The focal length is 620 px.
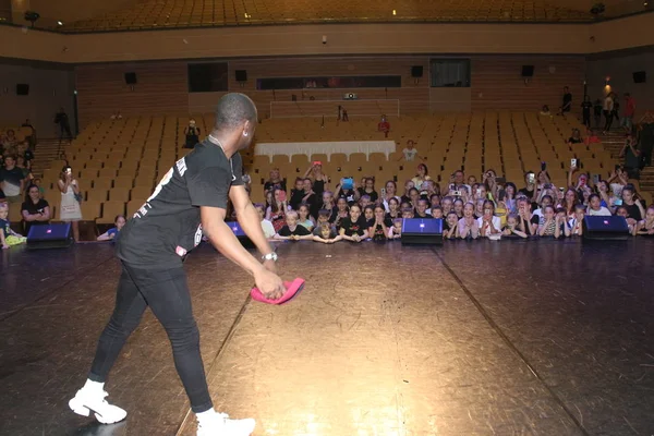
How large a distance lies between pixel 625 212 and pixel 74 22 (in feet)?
56.3

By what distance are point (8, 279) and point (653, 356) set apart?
20.1 ft

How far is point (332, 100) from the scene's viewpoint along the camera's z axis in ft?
65.6

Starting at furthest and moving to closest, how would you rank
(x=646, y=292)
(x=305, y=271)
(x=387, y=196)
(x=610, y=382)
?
(x=387, y=196) > (x=305, y=271) > (x=646, y=292) > (x=610, y=382)

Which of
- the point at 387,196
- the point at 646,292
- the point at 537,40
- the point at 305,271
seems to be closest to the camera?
the point at 646,292

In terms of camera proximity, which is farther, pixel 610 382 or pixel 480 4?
pixel 480 4

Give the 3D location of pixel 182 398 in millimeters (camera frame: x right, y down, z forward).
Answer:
(-794, 992, 3430)

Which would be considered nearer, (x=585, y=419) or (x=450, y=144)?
(x=585, y=419)

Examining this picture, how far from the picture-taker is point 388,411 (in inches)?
127

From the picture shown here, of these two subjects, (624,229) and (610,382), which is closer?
(610,382)

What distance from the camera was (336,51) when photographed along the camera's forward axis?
60.4 ft

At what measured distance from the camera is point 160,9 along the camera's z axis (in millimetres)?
20328

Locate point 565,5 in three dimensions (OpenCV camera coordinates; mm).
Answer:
(7538, -6710, 19734)

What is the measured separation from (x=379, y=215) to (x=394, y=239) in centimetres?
42

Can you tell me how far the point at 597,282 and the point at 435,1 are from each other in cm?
1592

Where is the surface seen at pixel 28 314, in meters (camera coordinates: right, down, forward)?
(-2.49, 0.81, 5.21)

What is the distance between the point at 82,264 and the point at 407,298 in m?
4.13

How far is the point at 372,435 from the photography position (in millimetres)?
2969

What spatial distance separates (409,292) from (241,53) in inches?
567

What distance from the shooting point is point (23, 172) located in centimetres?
1165

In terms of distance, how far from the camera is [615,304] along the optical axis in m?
5.20

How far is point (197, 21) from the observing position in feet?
62.5

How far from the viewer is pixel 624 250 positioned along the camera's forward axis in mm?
7758
